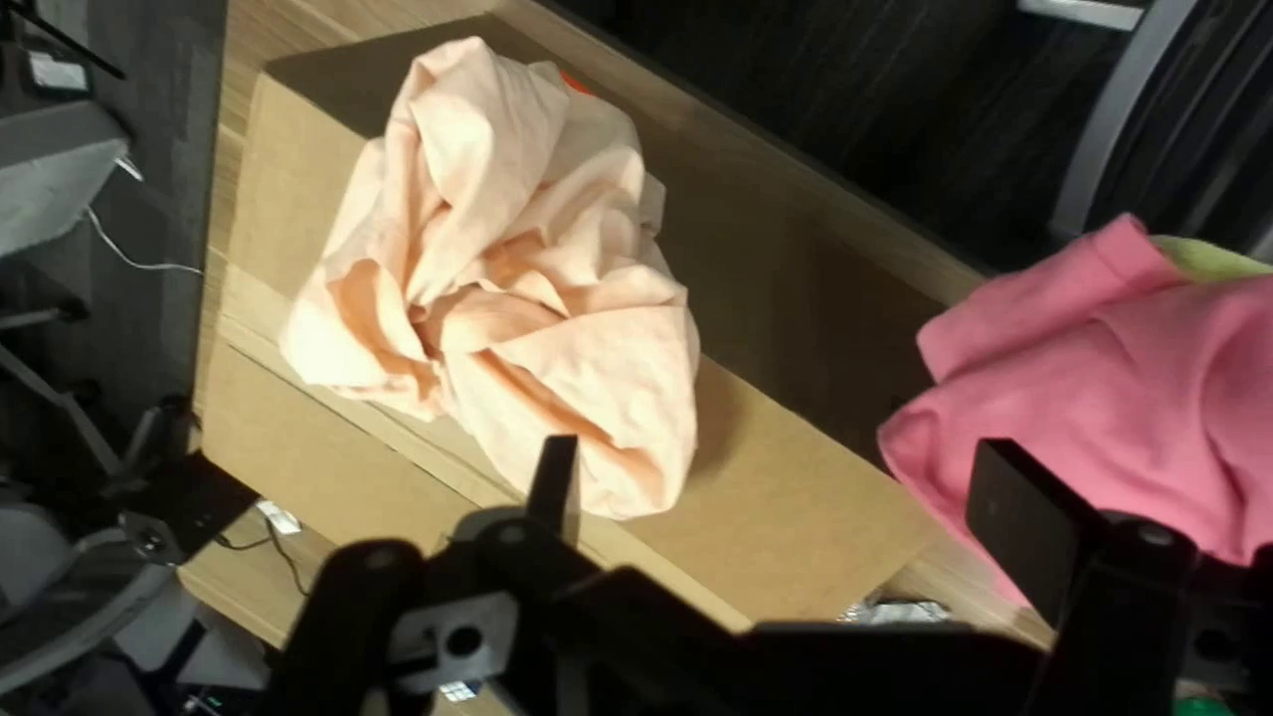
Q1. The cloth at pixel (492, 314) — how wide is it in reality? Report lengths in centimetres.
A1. 19.4 cm

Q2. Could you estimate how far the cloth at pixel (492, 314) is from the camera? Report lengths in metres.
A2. 0.363 m

